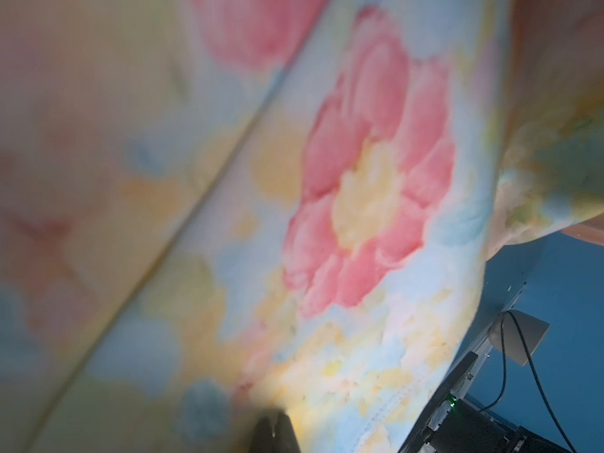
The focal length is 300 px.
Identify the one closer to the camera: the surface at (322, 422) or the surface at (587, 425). the surface at (322, 422)
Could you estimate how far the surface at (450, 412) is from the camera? 35 centimetres
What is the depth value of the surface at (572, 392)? 51 centimetres
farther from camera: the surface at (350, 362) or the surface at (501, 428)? the surface at (501, 428)
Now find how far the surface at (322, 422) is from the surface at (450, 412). 32 centimetres
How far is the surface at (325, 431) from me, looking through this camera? 11 centimetres
